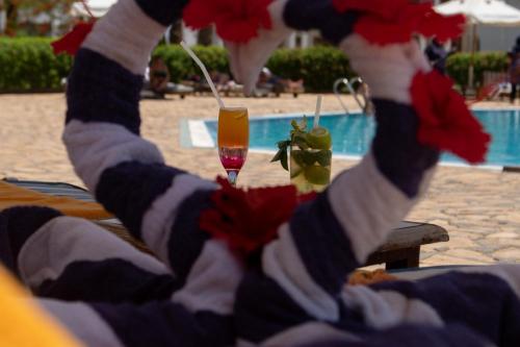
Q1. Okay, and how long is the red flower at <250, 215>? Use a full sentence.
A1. Measured along its longest side, the red flower at <250, 215> is about 0.14 m.

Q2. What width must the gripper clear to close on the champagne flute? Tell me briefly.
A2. The true width of the champagne flute is 0.06 m.

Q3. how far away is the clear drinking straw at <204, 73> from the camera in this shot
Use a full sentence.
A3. The clear drinking straw at <204, 73> lies at roughly 2.72 m from the camera.

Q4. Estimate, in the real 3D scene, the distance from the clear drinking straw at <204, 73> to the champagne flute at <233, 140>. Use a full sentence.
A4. Going straight from the clear drinking straw at <204, 73> to the champagne flute at <233, 140> covers 0.15 m.

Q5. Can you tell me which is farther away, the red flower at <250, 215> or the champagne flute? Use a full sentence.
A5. Out of the red flower at <250, 215> and the champagne flute, the one further from the camera is the champagne flute.

